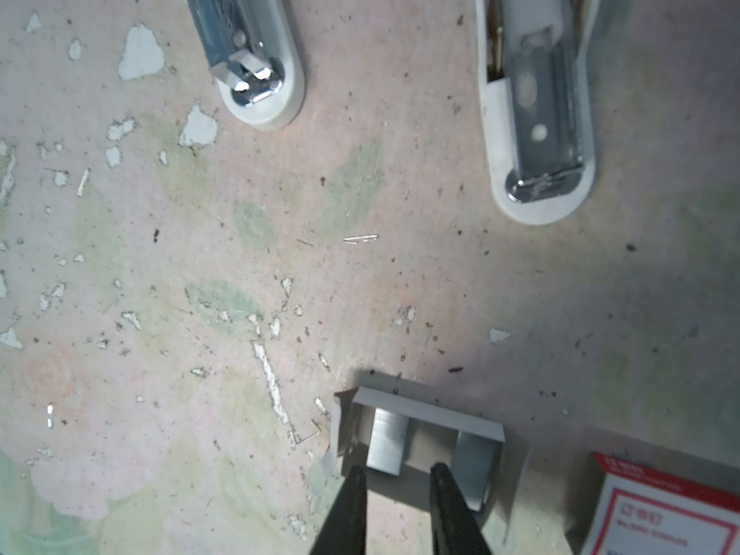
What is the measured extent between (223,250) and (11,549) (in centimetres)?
21.2

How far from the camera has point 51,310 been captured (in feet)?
0.530

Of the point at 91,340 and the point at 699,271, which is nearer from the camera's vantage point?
the point at 699,271

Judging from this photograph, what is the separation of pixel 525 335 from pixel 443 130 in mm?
66

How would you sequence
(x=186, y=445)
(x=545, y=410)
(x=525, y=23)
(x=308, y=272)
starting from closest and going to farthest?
(x=525, y=23)
(x=545, y=410)
(x=308, y=272)
(x=186, y=445)

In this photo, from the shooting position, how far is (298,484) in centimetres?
13.2

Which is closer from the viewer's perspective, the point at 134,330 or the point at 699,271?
the point at 699,271

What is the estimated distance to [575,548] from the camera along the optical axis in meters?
0.095

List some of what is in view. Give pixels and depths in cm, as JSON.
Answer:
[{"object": "shallow white tray", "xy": [424, 408], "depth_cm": 11.1}, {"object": "staples", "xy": [387, 439], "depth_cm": 11.3}, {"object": "red-and-white box", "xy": [694, 520], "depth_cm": 8.1}]

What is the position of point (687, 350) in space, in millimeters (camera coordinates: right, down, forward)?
(94, 20, 89)

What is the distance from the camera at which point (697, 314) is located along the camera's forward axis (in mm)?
88

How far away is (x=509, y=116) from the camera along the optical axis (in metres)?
0.089

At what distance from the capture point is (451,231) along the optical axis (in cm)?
10.6

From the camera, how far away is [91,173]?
14.7cm

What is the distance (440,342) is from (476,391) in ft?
0.064

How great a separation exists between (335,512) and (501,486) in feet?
0.213

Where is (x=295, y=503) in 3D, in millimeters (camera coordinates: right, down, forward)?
(-30, 87, 133)

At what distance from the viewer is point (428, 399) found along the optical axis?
11.3 cm
